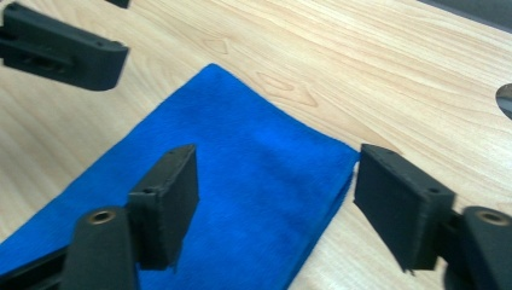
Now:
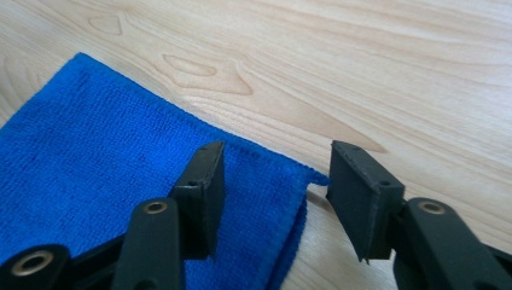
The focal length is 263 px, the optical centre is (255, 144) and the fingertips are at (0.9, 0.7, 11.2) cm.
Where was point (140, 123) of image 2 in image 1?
[248, 112]
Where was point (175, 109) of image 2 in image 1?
[271, 107]
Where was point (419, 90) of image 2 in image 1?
[428, 119]
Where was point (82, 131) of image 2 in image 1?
[211, 111]
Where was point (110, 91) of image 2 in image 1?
[232, 89]
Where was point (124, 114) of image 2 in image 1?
[239, 105]
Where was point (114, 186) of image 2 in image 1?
[225, 152]
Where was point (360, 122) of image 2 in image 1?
[387, 134]
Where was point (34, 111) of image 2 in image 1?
[183, 95]
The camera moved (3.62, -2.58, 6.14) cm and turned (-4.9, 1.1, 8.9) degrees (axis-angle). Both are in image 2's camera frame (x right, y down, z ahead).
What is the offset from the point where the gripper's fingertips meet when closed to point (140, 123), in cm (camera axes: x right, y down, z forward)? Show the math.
Match in image 1: (248, 112)
Lens distortion: small
Without the rotation = (248, 112) rotated by (4.9, -1.1, -8.9) degrees = (236, 91)
Parallax in x = 236 - 140 = 96 px
Pixels from centre = 236 - 255 = -19 px
Depth = (focal length × move right - pixels from centre × move ahead) / parallax = (263 × 3.62 - (-19) × 6.14) / 96 = (952.06 - (-116.66)) / 96 = 1068.72 / 96 = 11.1 cm
Right of the camera = (x - centre x) × depth / focal length = (140 - 255) × 11.1 / 263 = -4.9 cm
Down from the camera = (y - centre y) × depth / focal length = (123 - 144) × 11.1 / 263 = -0.9 cm
From the fingertips = (right, down, depth) - fingertips = (-4.9, -0.9, 11.1) - (0.9, 0.7, 11.2) = (-5.8, -1.6, -0.1) cm
Would the fingertips close on that exact spot? no
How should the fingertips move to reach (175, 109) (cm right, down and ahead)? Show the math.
Match in image 1: (271, 107)
Lens distortion: small
Without the rotation = (271, 107) rotated by (4.9, -1.1, -8.9) degrees = (258, 82)
Parallax in x = 258 - 175 = 83 px
Pixels from centre = 258 - 255 = 3 px
Depth = (focal length × move right - pixels from centre × move ahead) / parallax = (263 × 3.62 - 3 × 6.14) / 83 = (952.06 - 18.42) / 83 = 933.64 / 83 = 11.2 cm
Right of the camera = (x - centre x) × depth / focal length = (175 - 255) × 11.2 / 263 = -3.4 cm
Down from the camera = (y - centre y) × depth / focal length = (109 - 144) × 11.2 / 263 = -1.5 cm
From the fingertips = (right, down, depth) - fingertips = (-3.4, -1.5, 11.2) - (0.9, 0.7, 11.2) = (-4.3, -2.2, 0.0) cm
Would the fingertips close on that exact spot? no
